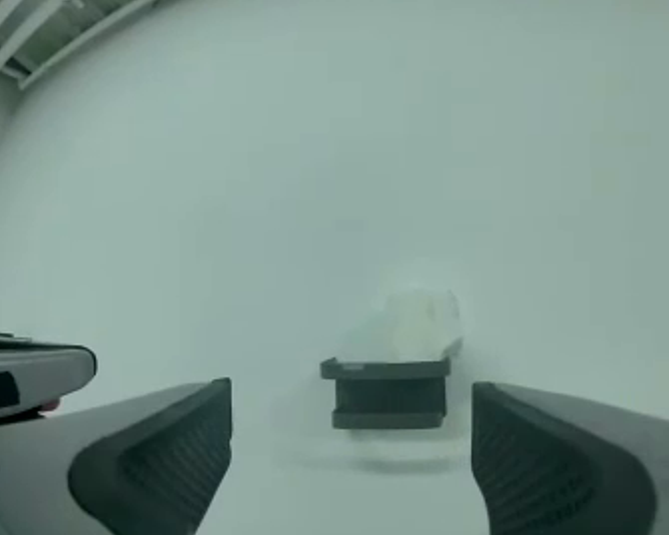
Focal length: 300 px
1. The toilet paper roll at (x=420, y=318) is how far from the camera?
19.4 in
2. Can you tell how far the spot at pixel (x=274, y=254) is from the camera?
23.0 in
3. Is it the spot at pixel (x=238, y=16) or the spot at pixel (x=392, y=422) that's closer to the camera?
the spot at pixel (x=392, y=422)
